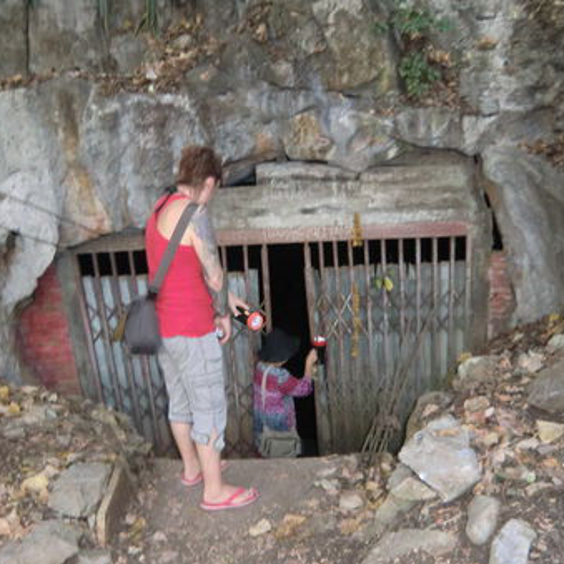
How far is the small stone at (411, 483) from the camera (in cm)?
389.5
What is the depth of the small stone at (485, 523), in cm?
336.0
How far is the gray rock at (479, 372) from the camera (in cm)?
508.6
